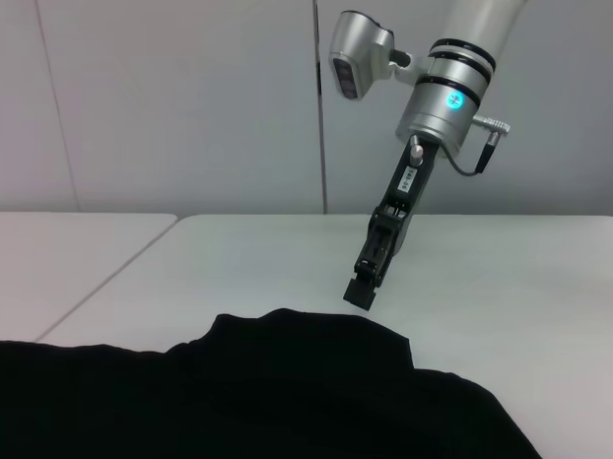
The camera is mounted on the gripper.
the spot at pixel (538, 227) camera distance - 73.6 cm.
the spot at pixel (290, 337) or the spot at pixel (170, 159) in front - The spot at pixel (290, 337).
est. distance the spot at pixel (4, 416) to the spot at pixel (538, 227) - 59.9 cm.
distance camera to the spot at pixel (4, 416) - 43.3 cm.
relative depth the spot at pixel (153, 247) wrt the spot at pixel (50, 433) - 33.0 cm.
the spot at pixel (19, 341) camera distance - 54.0 cm.
the spot at pixel (290, 337)–the spot at pixel (170, 159) distance - 43.7 cm.
the spot at pixel (153, 247) to the spot at pixel (50, 433) straight line - 35.0 cm.
